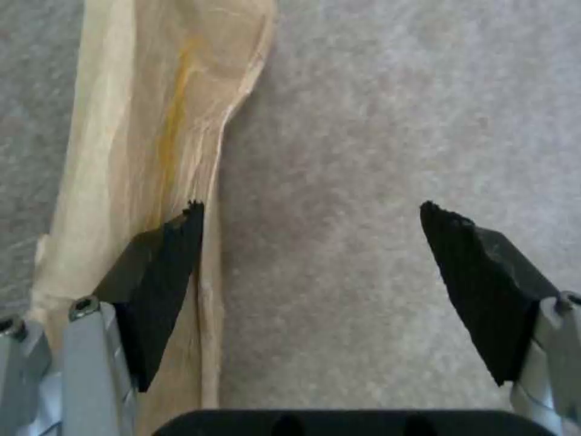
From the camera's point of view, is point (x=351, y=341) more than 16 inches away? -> no
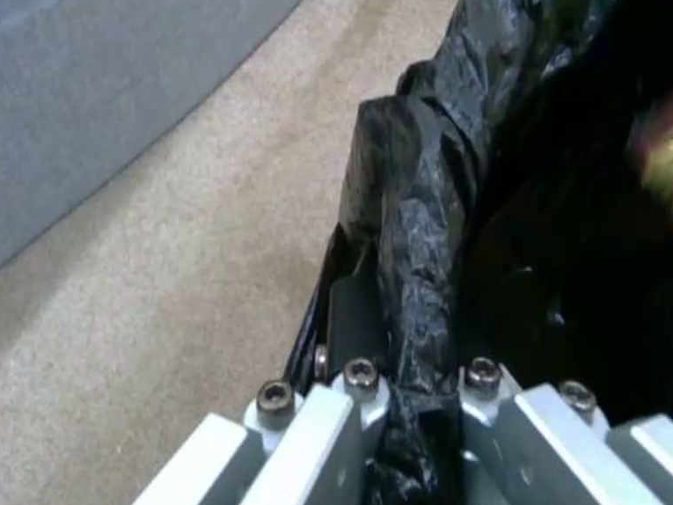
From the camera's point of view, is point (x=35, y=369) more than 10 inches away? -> yes
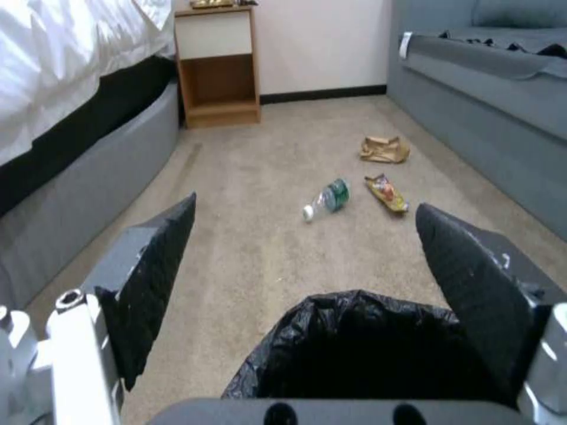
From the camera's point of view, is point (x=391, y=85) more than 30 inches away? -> yes
